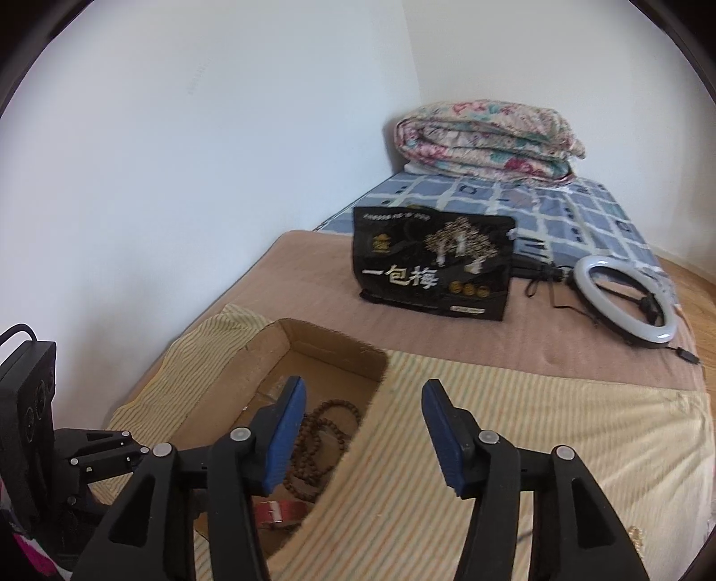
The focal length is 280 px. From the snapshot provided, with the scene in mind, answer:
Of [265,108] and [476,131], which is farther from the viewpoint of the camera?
[476,131]

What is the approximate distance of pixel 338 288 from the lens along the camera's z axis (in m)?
0.48

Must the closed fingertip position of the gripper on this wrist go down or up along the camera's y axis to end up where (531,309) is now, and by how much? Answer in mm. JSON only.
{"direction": "up", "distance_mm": 39}

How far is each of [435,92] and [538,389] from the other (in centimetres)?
150.2

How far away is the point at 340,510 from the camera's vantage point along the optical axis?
0.21 meters

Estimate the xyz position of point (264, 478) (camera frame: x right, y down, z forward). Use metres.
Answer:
(-0.027, 0.048, 0.064)

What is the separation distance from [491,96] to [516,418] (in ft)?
4.87

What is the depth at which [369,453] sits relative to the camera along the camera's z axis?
259mm

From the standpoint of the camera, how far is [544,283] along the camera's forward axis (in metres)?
0.41

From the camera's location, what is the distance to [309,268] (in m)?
0.55

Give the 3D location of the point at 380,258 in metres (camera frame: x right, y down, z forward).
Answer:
(0.030, -0.077, 0.398)

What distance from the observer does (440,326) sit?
15.01 inches

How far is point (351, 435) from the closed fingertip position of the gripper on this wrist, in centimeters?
17.4

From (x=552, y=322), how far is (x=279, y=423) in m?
0.41

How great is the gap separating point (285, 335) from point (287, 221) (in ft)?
1.35

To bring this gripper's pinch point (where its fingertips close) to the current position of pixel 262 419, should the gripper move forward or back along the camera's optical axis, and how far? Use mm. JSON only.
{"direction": "back", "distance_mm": 43}

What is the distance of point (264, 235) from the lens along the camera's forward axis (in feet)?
2.01

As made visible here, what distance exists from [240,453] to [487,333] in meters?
0.36

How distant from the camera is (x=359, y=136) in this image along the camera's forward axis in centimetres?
81.6

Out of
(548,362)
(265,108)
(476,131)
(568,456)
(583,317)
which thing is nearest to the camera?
(568,456)

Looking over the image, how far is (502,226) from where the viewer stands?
1.001 ft

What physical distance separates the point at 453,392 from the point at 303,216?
60.4 centimetres

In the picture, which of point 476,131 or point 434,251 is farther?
point 476,131

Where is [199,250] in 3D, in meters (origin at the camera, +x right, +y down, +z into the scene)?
(-0.322, -0.121, 0.478)

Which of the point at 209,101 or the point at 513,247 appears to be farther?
the point at 209,101

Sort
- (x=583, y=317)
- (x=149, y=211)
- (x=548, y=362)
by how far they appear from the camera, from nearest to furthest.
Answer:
(x=548, y=362) → (x=583, y=317) → (x=149, y=211)

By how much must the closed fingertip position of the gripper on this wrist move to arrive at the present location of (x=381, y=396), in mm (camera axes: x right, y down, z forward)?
(19, 46, 127)
